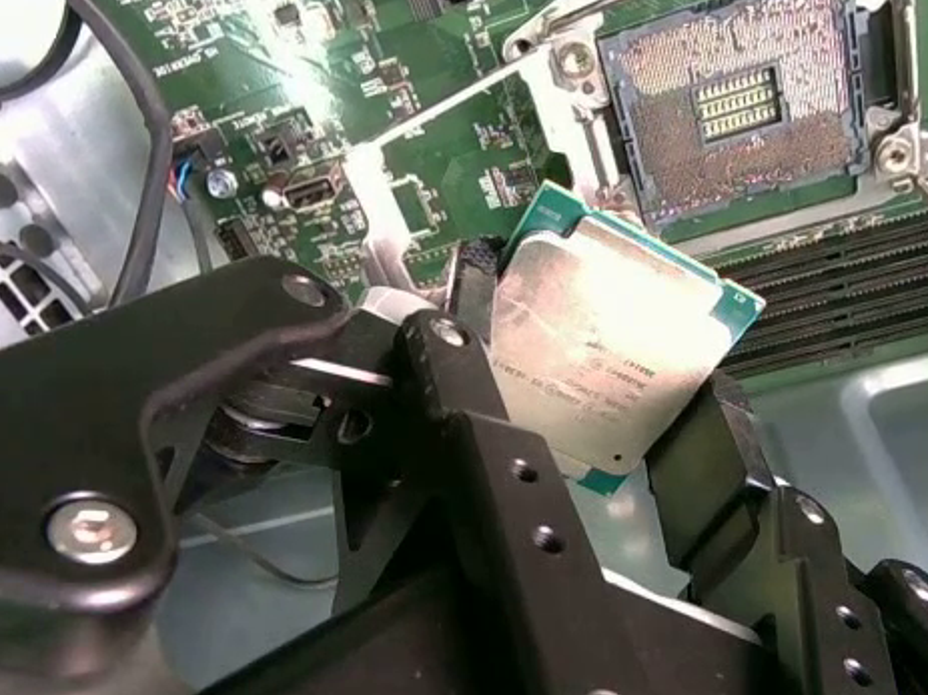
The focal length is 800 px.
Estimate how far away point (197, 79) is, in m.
0.196
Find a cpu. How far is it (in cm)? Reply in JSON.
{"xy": [610, 341], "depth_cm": 14.4}
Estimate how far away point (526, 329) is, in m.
0.143
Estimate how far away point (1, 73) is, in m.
0.204
